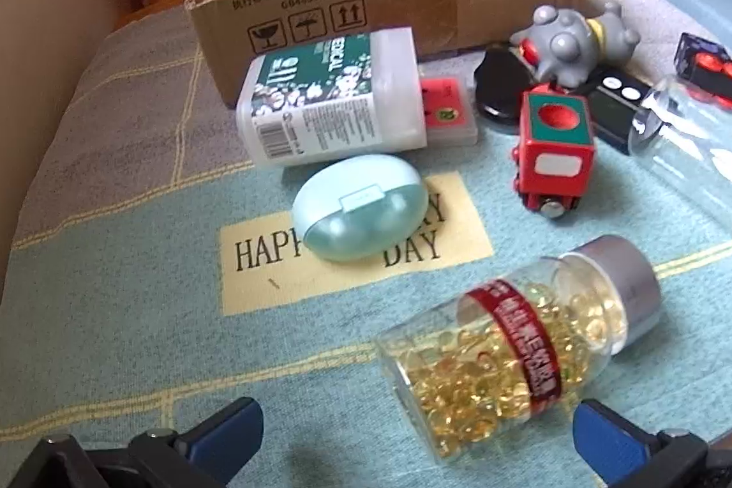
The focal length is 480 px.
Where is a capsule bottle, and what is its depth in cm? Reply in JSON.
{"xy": [521, 353], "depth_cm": 13.0}
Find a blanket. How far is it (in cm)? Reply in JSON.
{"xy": [106, 359], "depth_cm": 18.0}
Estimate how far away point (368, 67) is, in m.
0.191
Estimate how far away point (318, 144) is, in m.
0.202
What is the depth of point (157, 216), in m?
0.225
